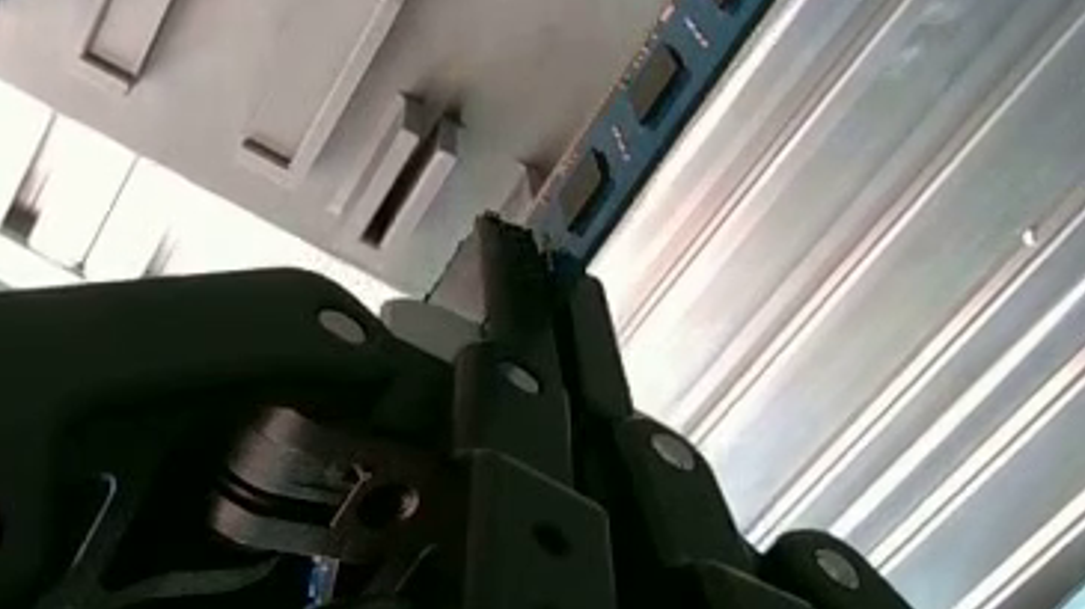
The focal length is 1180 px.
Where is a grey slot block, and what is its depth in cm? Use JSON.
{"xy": [334, 37], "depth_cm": 28.0}
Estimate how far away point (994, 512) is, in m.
0.36
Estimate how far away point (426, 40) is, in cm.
28.8
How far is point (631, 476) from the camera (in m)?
0.12
